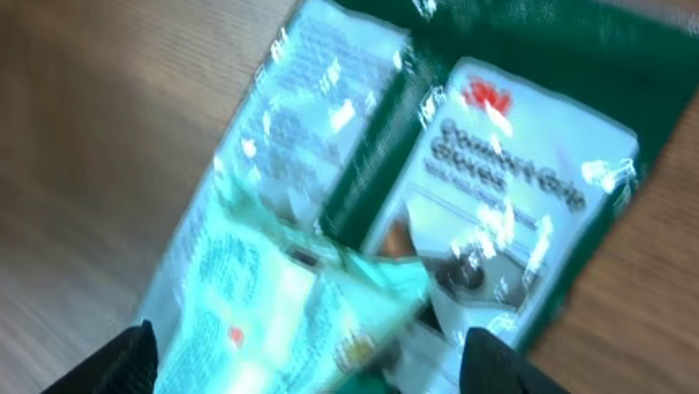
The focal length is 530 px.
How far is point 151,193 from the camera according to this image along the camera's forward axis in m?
0.24

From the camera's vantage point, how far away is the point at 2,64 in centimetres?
27.4

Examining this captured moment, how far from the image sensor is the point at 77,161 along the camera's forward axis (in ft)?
0.82

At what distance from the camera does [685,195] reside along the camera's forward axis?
0.17 meters

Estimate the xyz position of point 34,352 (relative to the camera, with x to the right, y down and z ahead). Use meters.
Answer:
(-0.156, 0.077, 0.254)

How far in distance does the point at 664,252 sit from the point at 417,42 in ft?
0.34

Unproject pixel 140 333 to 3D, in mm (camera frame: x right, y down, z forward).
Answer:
(-35, 23, 87)

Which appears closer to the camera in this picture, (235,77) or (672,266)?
(672,266)

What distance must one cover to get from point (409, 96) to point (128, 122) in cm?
13.8

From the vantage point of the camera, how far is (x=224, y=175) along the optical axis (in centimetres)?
20.9

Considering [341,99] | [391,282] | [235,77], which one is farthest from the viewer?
[235,77]

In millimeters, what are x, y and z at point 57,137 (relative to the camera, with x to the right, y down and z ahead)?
(-150, -31, 257)

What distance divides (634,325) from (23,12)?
32.1 centimetres

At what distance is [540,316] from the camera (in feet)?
0.57

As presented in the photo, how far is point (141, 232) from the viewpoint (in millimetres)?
236

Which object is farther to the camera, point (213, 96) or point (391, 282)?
point (213, 96)

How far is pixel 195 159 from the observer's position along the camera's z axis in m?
0.23

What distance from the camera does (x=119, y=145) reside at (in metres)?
0.24

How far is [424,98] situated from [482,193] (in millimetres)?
39

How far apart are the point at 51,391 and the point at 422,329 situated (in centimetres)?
13.1

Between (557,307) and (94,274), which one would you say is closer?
(557,307)

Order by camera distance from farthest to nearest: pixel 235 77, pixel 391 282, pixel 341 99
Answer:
pixel 235 77, pixel 341 99, pixel 391 282

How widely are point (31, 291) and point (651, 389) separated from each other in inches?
10.47
